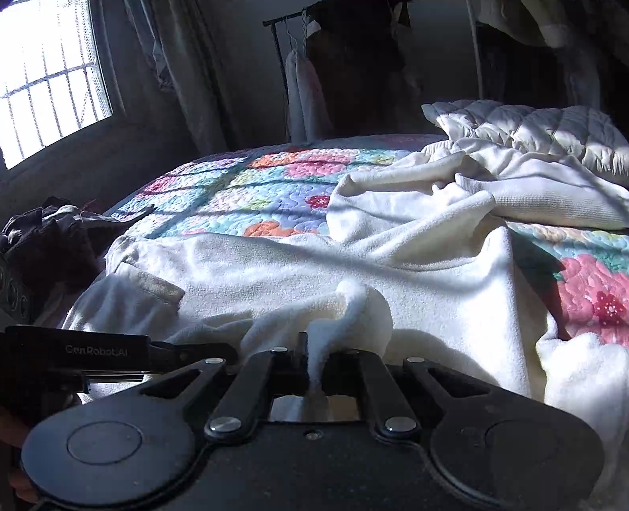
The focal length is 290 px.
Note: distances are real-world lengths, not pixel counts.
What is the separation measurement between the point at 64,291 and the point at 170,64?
1.203m

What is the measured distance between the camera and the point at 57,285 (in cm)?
40.0

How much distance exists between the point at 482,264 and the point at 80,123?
1748 mm

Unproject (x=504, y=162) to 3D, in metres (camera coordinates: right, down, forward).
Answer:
(0.313, -0.159, 0.403)

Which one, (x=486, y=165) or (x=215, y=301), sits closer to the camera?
(x=215, y=301)

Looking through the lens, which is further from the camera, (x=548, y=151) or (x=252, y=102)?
(x=252, y=102)

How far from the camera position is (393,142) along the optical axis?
28.60 inches

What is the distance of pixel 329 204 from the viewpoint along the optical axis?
43.7 centimetres

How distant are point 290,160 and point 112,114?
3.606 ft

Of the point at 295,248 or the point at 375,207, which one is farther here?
the point at 375,207

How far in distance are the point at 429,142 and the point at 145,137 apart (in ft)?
4.209

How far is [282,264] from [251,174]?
1.540ft

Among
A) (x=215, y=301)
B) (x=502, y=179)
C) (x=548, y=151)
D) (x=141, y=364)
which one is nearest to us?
(x=141, y=364)

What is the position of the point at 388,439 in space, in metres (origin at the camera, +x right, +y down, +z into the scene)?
(0.015, 0.037, 0.050)

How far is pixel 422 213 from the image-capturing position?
0.386 m

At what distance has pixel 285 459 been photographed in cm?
4.6

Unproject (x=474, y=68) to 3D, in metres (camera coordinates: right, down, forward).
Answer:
(0.606, -0.723, 0.845)

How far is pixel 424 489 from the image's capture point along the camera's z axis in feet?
0.120

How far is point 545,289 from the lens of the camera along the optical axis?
231 millimetres

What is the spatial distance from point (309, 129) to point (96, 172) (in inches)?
37.33

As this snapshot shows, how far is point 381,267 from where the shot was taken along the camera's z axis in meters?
0.283

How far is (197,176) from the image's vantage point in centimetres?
82.2

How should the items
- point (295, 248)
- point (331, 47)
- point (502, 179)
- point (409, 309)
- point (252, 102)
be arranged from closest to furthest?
point (409, 309), point (295, 248), point (502, 179), point (331, 47), point (252, 102)
